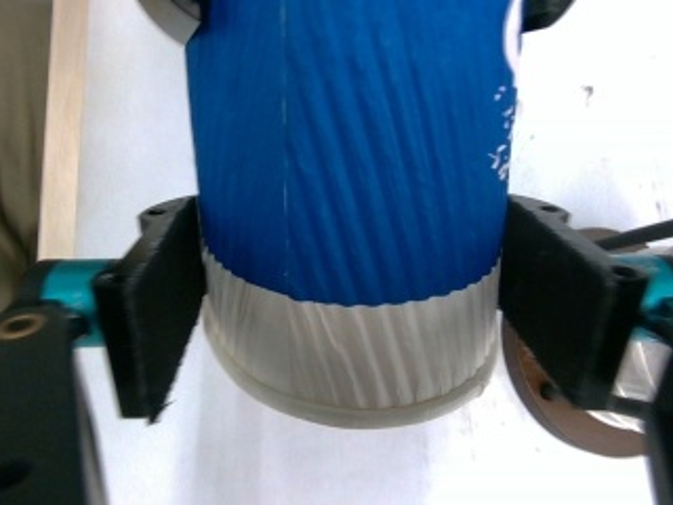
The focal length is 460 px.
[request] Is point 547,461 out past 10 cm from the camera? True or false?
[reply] True
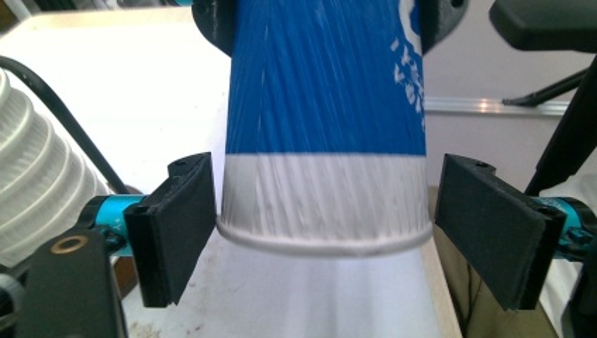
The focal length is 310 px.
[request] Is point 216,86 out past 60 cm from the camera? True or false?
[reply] False
